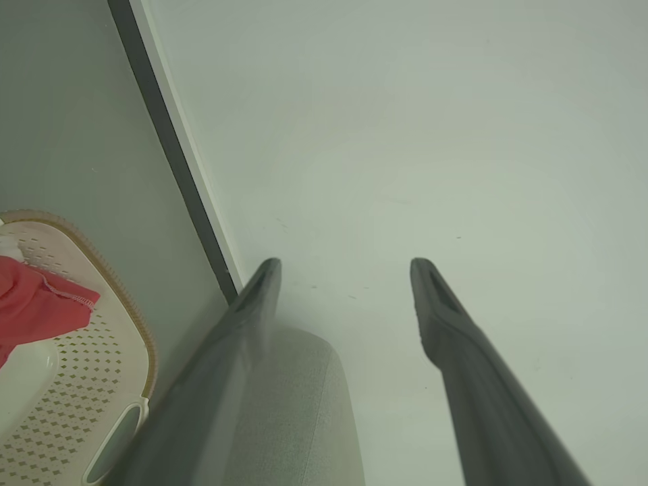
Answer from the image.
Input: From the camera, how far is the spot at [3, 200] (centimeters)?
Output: 40.3cm
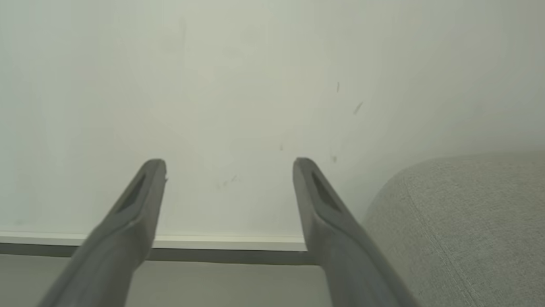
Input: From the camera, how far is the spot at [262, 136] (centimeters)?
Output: 53.2cm
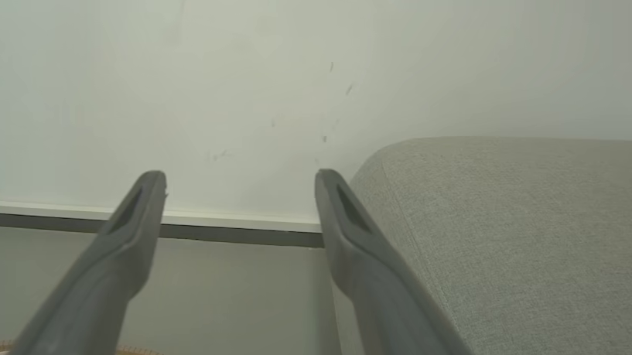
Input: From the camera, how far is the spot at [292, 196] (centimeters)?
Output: 70.1cm
